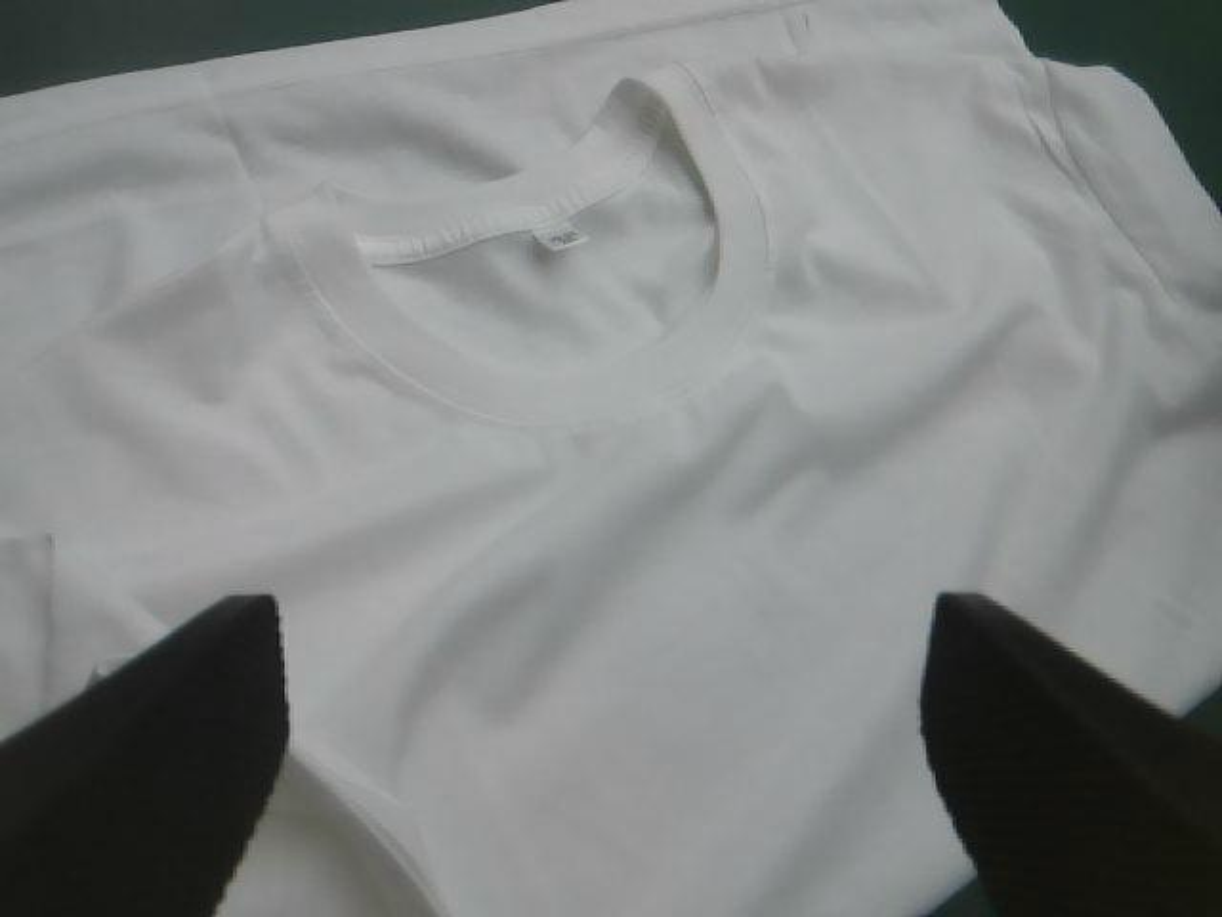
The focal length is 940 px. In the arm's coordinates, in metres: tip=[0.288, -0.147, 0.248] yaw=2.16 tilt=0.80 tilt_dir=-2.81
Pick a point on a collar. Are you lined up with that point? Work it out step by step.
Collar: pixel (554, 392)
Where the gripper would land, going straight down: (462, 754)
Gap right in the picture ≈ 0.028 m
Gap up in the picture ≈ 0.117 m
Picture right, in the arm's axes = (cos(yaw), sin(yaw)) = (cos(2.16), sin(2.16)) = (-0.556, 0.831)
Picture up, in the arm's axes = (-sin(yaw), cos(yaw)) = (-0.831, -0.556)
Move = gap right × picture right + gap up × picture up = 0.028 × (-0.556, 0.831) + 0.117 × (-0.831, -0.556) = (-0.113, -0.042) m
Target = tip + move = (0.288, -0.147) + (-0.113, -0.042) = (0.175, -0.189) m
Length of the move = √((-0.113)² + (-0.042)²) = 0.121 m
Lined up (within 0.02 m)? 0.121 ≥ 0.02, so no
